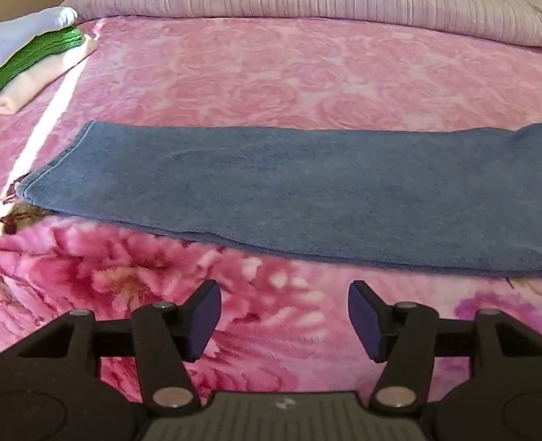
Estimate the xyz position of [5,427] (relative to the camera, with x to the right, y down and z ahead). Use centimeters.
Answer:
(-4.6, 3.6, 4.7)

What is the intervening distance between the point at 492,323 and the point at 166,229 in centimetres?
27.4

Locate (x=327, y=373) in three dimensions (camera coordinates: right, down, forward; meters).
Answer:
(0.039, 0.107, 0.249)

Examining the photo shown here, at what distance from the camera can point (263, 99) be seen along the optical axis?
0.520 metres

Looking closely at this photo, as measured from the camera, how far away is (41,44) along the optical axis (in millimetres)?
546

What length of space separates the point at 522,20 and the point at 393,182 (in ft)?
2.578

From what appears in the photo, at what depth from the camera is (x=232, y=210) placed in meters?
0.334

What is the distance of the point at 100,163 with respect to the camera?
0.385 m

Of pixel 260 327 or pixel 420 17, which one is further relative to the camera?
pixel 420 17

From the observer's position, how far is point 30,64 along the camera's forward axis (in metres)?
0.531

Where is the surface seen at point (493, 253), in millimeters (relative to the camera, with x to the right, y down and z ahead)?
(190, 30, 286)

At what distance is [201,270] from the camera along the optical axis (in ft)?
0.963

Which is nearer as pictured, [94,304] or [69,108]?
[94,304]

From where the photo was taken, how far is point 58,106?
1.698 feet

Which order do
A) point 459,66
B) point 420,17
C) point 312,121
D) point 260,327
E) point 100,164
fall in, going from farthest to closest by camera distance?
point 420,17 → point 459,66 → point 312,121 → point 100,164 → point 260,327

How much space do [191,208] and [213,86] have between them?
0.961ft

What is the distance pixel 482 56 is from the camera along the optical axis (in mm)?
689

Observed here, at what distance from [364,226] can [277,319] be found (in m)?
0.112

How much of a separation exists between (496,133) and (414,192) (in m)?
0.189

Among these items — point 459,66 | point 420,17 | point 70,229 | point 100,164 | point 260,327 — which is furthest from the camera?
point 420,17

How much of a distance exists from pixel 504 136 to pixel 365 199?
243mm

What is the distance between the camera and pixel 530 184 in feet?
1.153

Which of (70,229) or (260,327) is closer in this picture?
(260,327)
